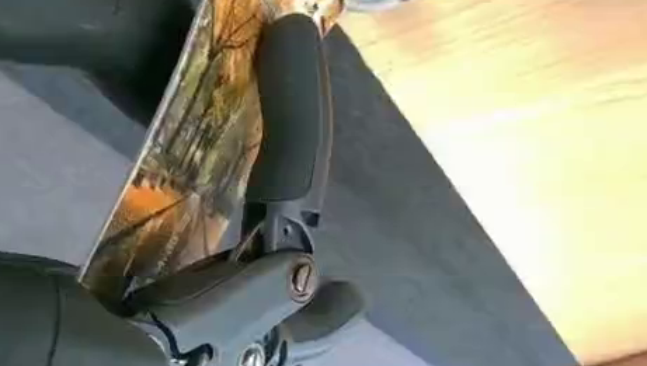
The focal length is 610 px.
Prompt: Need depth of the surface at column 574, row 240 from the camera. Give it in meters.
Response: 0.302 meters

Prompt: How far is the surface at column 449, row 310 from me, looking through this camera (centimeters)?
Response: 254.7 centimeters

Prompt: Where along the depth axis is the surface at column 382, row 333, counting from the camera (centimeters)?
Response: 280.0 centimeters

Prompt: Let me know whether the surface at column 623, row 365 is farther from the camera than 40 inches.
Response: no

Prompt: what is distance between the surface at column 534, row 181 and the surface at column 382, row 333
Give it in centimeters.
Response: 263.2 centimeters

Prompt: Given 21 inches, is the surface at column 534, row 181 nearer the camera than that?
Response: yes

